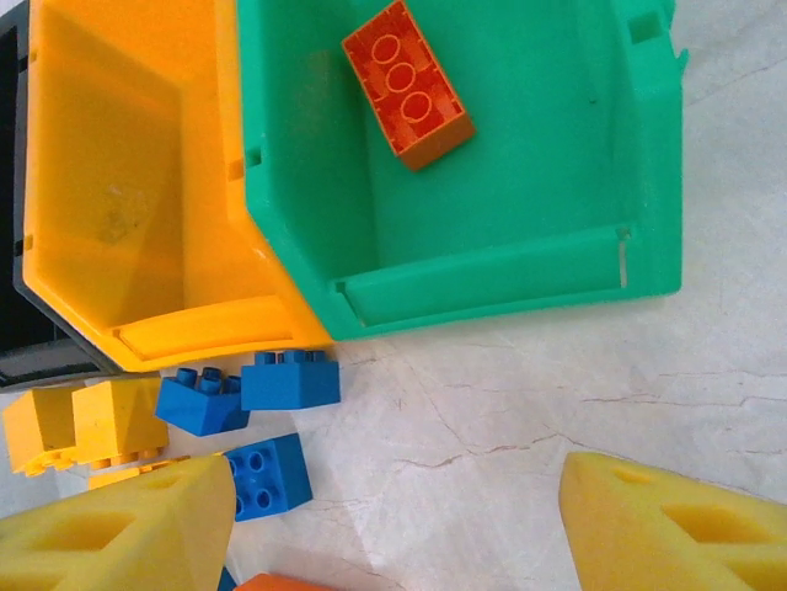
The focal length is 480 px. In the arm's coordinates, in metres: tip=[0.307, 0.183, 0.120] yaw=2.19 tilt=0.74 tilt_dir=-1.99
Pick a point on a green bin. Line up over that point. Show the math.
Green bin: at (553, 245)
Where the gripper would land: (509, 426)
Offset right in the picture: about 0.025 m
Offset up in the picture: about 0.058 m
Picture right, in the arm's axes = (cos(yaw), sin(yaw)) = (cos(2.19), sin(2.19)) = (-0.580, 0.814)
Picture up, in the arm's axes = (-sin(yaw), cos(yaw)) = (-0.814, -0.580)
Move = offset right * picture right + offset up * picture up = 0.025 * (-0.580, 0.814) + 0.058 * (-0.814, -0.580) = (-0.062, -0.013) m
New position = tip + move = (0.307, 0.183) + (-0.062, -0.013) = (0.245, 0.170) m
Distance to move = sqrt((-0.062)^2 + (-0.013)^2) = 0.063 m
Lined up to begin with (within 0.02 m)? 0.063 >= 0.02, so no
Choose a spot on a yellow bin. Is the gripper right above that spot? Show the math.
Yellow bin: at (124, 186)
Where the gripper would land: (509, 426)
Offset right in the picture: about -0.174 m
Offset up in the picture: about 0.113 m
Picture right, in the arm's axes = (cos(yaw), sin(yaw)) = (cos(2.19), sin(2.19)) = (-0.580, 0.814)
Picture up, in the arm's axes = (-sin(yaw), cos(yaw)) = (-0.814, -0.580)
Move = offset right * picture right + offset up * picture up = -0.174 * (-0.580, 0.814) + 0.113 * (-0.814, -0.580) = (0.009, -0.207) m
New position = tip + move = (0.307, 0.183) + (0.009, -0.207) = (0.316, -0.024) m
Distance to move = sqrt(0.009^2 + (-0.207)^2) = 0.207 m
Lined up (within 0.02 m)? 0.207 >= 0.02, so no
